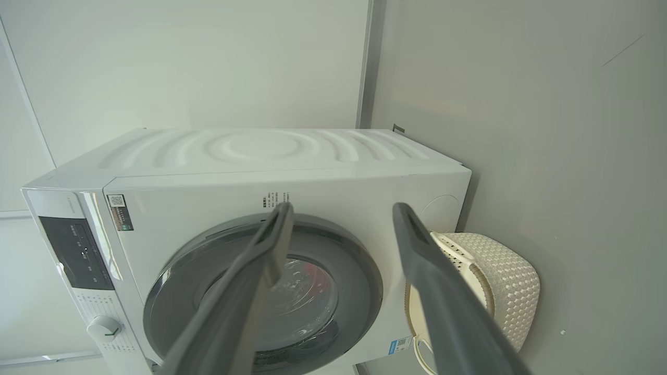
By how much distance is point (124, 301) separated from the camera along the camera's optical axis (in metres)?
0.39

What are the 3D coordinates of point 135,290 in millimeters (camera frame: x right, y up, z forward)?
(-298, -158, 381)

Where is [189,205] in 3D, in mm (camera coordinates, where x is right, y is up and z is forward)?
(-195, -27, 349)

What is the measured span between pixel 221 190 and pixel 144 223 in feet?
0.37

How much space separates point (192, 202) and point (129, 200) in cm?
7.6

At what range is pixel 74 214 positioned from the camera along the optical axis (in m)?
0.32

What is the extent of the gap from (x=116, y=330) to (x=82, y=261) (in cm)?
13.3

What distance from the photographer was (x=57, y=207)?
310 millimetres

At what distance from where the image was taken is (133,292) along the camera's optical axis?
0.38 metres

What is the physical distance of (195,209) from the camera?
35.3 cm

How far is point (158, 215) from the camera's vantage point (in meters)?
0.34

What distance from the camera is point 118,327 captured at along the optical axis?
0.39m

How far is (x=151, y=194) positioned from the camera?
332mm

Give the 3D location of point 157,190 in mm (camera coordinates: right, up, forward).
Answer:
(-227, -5, 331)

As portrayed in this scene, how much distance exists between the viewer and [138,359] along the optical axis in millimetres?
432
